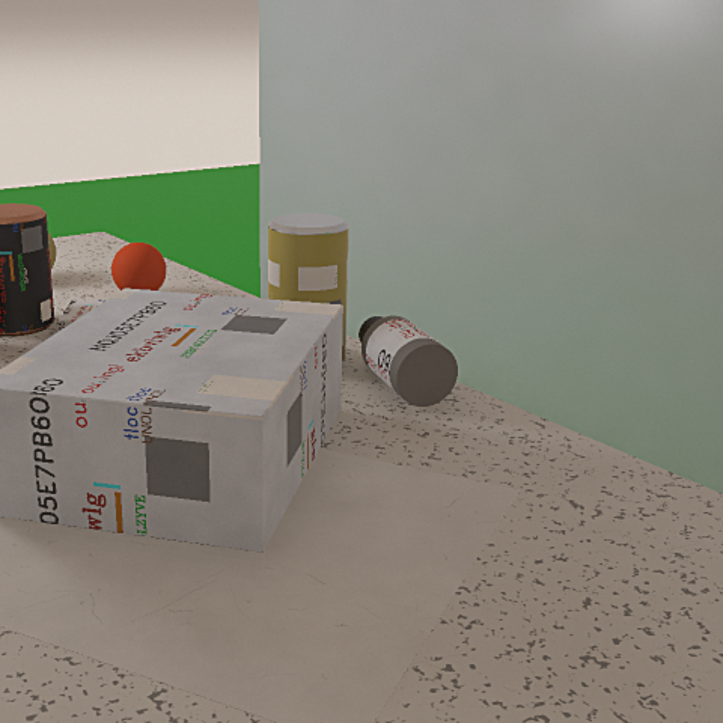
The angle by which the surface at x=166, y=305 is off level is 0°.
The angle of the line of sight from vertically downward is 70°.
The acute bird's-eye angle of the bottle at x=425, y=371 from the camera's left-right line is 69°.
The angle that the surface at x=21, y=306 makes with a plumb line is 0°.
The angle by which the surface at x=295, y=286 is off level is 90°.
